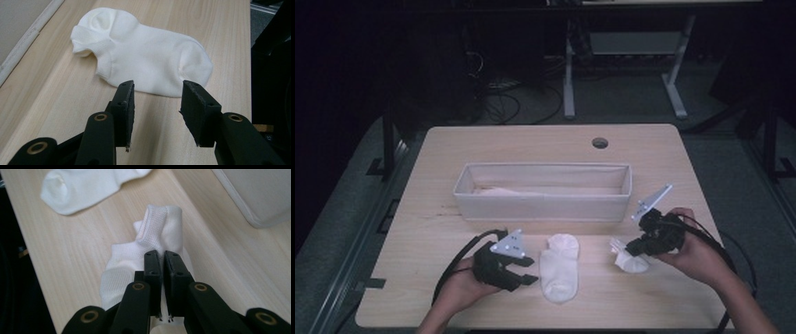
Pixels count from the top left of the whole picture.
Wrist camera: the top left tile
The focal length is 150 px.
The distance separating the flat sock located at (144, 58) and the spot at (232, 11) is roughly 6 inches.
In this photo, of the spot at (232, 11) and the flat sock located at (144, 58), the one closer to the camera is the flat sock located at (144, 58).
The range from the camera to the spot at (7, 117) is 5 inches.
Measured from the camera, the spot at (160, 92) is 6 inches away.
The distance between the lens and the spot at (261, 21) is 35 inches.
The spot at (160, 44) sits 7 inches from the camera.
The real-world distance between the spot at (160, 92) and the spot at (7, 117) is approximately 6 inches.
The camera sees the spot at (85, 37) at a depth of 6 inches.
